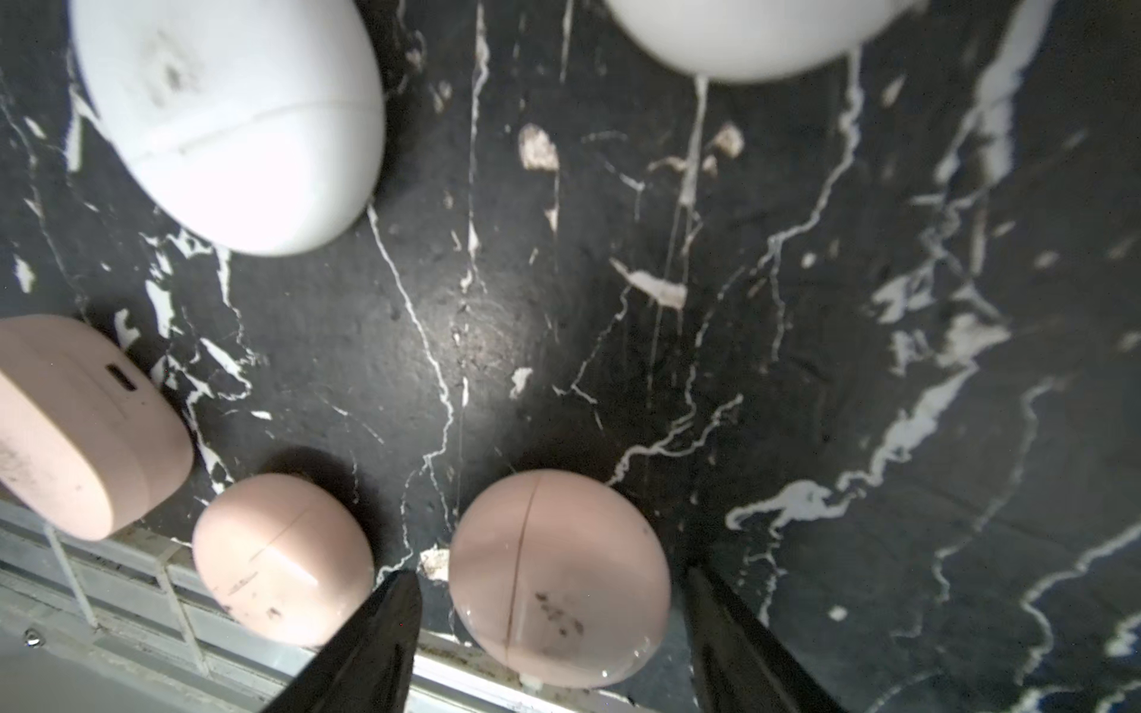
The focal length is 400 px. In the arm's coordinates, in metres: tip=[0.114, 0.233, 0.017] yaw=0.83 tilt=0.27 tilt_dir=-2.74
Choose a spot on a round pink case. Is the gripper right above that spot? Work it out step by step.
Round pink case: at (559, 578)
Where the gripper would land: (555, 588)
Error right in the picture: about 0.004 m
Error up in the picture: about 0.015 m
Picture right, in the arm's axes = (cos(yaw), sin(yaw)) = (cos(0.83), sin(0.83)) = (0.675, 0.738)
Picture up, in the arm's axes = (-sin(yaw), cos(yaw)) = (-0.738, 0.675)
Move = error right * picture right + error up * picture up = 0.004 * (0.675, 0.738) + 0.015 * (-0.738, 0.675) = (-0.008, 0.013) m
Goal = tip + move = (0.114, 0.233) + (-0.008, 0.013) = (0.106, 0.246) m
Distance to move = sqrt((-0.008)^2 + 0.013^2) = 0.015 m
Lined up (within 0.02 m)? 0.015 < 0.02, so yes
